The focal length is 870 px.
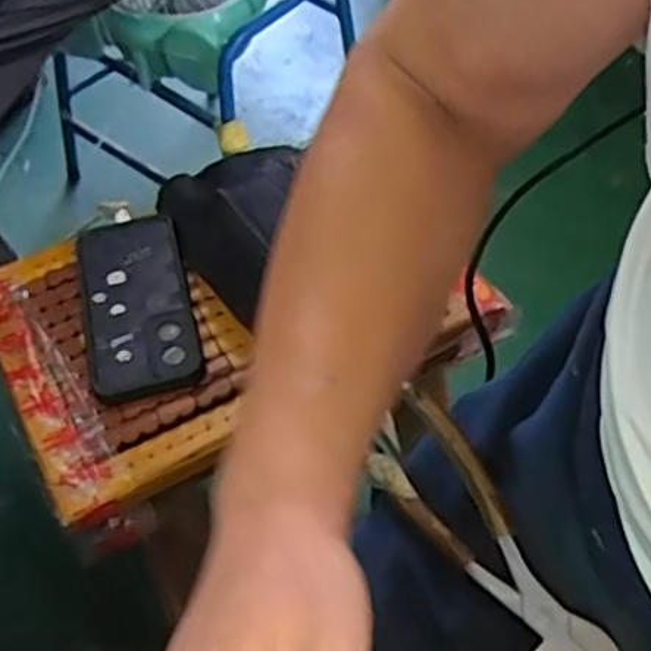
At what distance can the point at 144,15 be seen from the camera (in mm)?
1190

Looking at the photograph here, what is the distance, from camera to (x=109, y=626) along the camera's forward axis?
3.323 feet

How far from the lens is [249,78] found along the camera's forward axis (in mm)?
1687

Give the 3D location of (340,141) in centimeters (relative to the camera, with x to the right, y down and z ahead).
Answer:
(0.6, -8.0, 37.8)

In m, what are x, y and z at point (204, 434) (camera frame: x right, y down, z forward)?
(-0.082, 0.074, 0.596)

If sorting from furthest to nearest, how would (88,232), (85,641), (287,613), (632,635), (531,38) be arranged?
(85,641) > (88,232) > (632,635) > (531,38) > (287,613)

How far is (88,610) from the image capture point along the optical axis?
1.024 metres

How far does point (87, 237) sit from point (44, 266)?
41 mm

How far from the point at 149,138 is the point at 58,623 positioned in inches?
33.38

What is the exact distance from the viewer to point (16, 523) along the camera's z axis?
1077 millimetres

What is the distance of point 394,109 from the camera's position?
36.6 centimetres

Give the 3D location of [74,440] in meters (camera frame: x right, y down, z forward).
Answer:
(-0.171, 0.078, 0.597)

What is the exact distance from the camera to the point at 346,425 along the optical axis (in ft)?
1.037

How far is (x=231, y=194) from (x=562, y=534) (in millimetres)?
334

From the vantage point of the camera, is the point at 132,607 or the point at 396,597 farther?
the point at 132,607

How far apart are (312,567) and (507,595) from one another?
0.161 m

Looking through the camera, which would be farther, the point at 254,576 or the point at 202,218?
the point at 202,218

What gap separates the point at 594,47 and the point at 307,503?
202 millimetres

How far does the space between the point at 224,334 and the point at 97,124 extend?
1005 millimetres

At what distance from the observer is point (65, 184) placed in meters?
1.526

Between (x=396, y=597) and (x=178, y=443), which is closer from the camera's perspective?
(x=396, y=597)

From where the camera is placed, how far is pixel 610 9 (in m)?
0.314

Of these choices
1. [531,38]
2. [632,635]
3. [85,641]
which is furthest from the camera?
[85,641]
